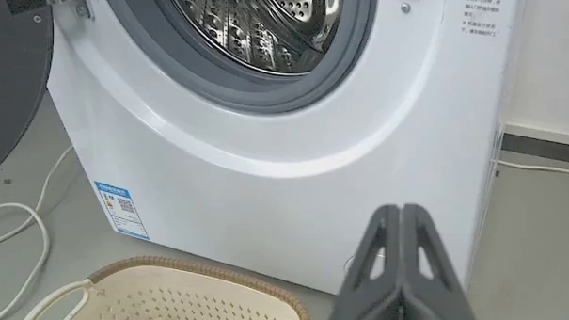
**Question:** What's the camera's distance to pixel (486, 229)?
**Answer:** I'd estimate 80.4 centimetres.

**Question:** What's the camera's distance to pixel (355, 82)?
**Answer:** I'd estimate 49.1 centimetres.

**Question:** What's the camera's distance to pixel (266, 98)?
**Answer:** I'd estimate 56.5 centimetres.

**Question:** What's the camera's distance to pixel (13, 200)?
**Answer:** I'd estimate 105.8 centimetres.

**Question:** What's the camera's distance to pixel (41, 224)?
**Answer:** I'd estimate 96.4 centimetres.

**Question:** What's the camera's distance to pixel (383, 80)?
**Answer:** I'd estimate 47.1 centimetres.

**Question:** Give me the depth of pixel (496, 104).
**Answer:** Maybe 40.3 centimetres.

